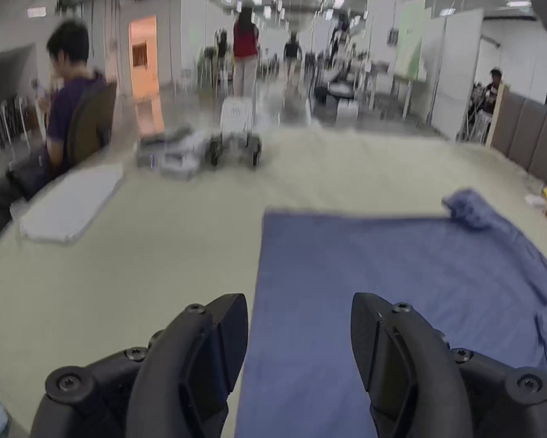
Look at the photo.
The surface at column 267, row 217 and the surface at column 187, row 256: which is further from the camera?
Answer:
surface at column 267, row 217
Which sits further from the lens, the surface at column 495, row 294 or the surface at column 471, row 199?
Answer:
surface at column 471, row 199
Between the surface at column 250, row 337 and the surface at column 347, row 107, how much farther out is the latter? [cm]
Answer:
283.0
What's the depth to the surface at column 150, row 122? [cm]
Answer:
318.5
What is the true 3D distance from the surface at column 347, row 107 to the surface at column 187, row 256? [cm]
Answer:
343.8
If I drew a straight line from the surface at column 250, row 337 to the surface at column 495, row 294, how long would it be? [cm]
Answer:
42.0
